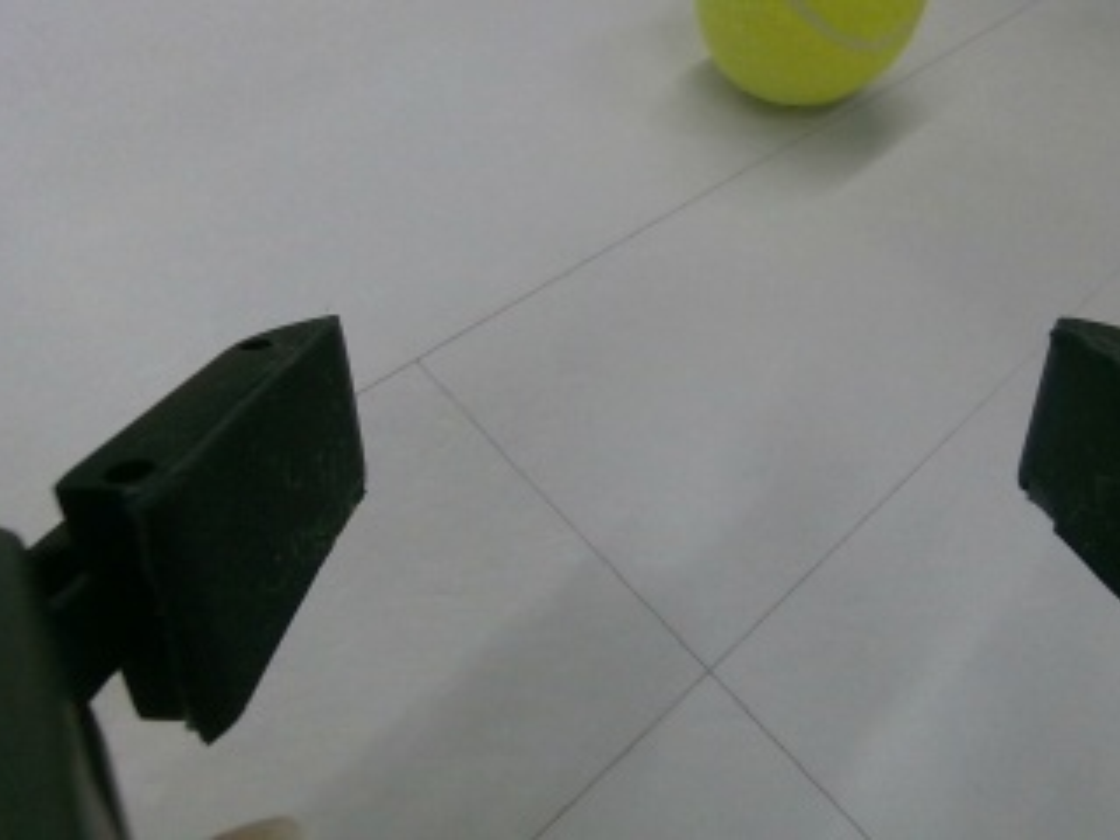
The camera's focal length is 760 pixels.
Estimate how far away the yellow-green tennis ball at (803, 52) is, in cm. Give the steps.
True span ≈ 5.3 cm
Edge pixels: (712, 52), (901, 52)
Span in the image = 901 − 712 = 189 px
Distance from the camera = focal length × true span / span in the image = 760 × 5.3 / 189 = 21.3 cm
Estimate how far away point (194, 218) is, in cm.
19.1
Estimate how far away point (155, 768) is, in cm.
11.9
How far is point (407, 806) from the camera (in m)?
0.118
